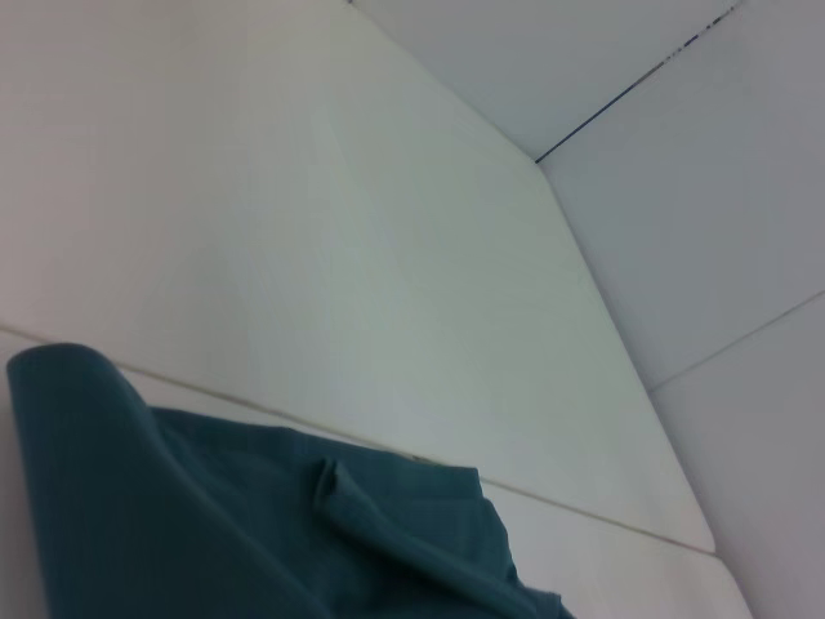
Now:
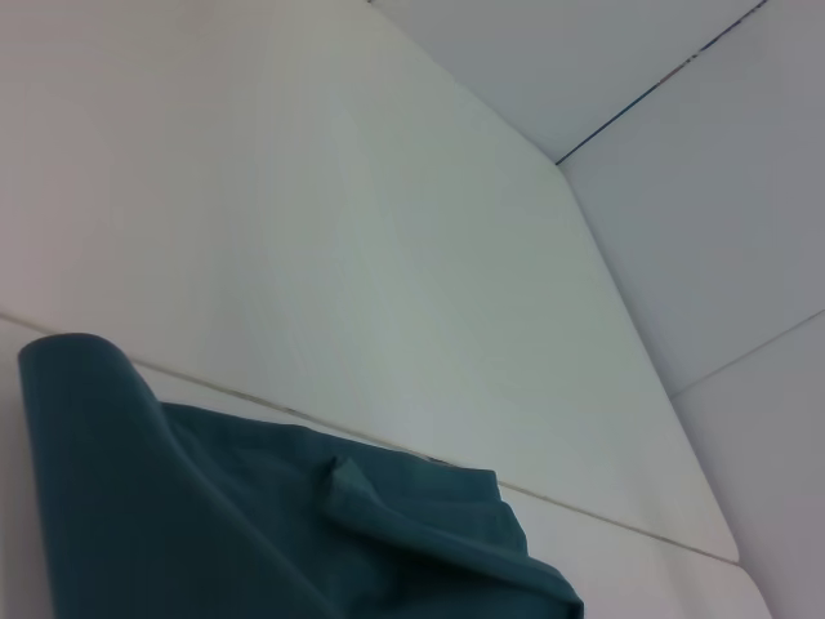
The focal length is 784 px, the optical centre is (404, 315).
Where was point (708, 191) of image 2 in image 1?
[686, 189]
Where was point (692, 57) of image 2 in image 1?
[671, 56]
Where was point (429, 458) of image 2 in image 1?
[414, 457]
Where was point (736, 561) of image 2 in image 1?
[713, 551]
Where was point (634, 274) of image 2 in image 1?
[614, 270]
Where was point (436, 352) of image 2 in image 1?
[419, 352]
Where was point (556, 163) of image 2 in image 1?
[535, 161]
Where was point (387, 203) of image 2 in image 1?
[370, 203]
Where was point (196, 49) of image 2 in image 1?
[180, 51]
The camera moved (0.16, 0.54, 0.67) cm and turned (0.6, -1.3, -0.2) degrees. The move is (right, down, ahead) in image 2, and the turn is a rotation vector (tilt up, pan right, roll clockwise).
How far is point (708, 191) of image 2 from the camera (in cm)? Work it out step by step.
Match in image 1: (686, 189)
Lens distortion: small
Corrected for the turn = (686, 189) rotated by (-0.6, 1.3, 0.2) degrees = (706, 197)
Parallax in y = 197 − 191 = 6 px, too small to triangulate
Depth by eye ≈ 92.1 cm
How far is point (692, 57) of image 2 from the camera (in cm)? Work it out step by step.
Match in image 1: (671, 56)
Lens distortion: small
Corrected for the turn = (671, 56) rotated by (-0.6, 1.3, 0.2) degrees = (691, 64)
Parallax in y = 64 − 57 = 7 px, too small to triangulate
Depth by eye ≈ 97.2 cm
